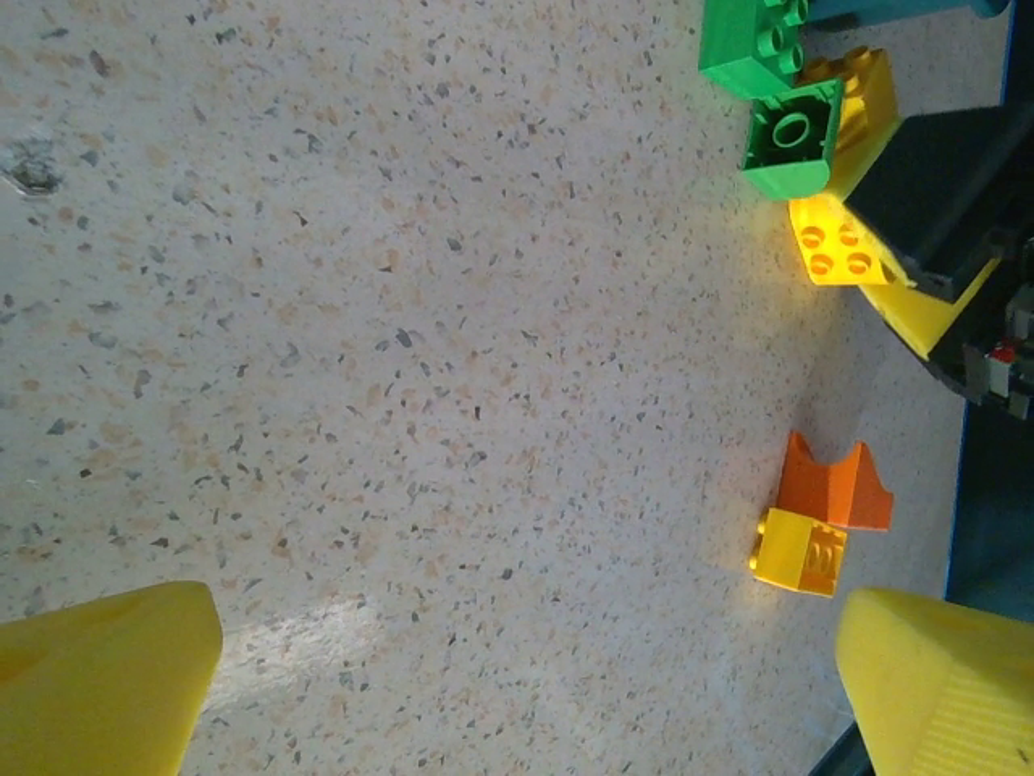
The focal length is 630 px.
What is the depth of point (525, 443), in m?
0.175
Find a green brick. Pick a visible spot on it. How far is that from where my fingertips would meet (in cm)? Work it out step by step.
Where the fingertips would meet: at (525, 618), depth: about 9.3 cm
Green brick: at (752, 55), depth: about 20.2 cm
Ahead = object depth - fingertip depth = 20.2 - 9.3 = 10.9 cm
Right of the fingertips: about 7.5 cm
Down from the fingertips: about -14.1 cm
Distance = sqrt(ahead^2 + right^2 + down^2) = sqrt(10.9^2 + 7.5^2 + (-14.1)^2) = 19.3 cm
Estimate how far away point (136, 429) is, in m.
0.109
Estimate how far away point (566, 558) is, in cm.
19.2
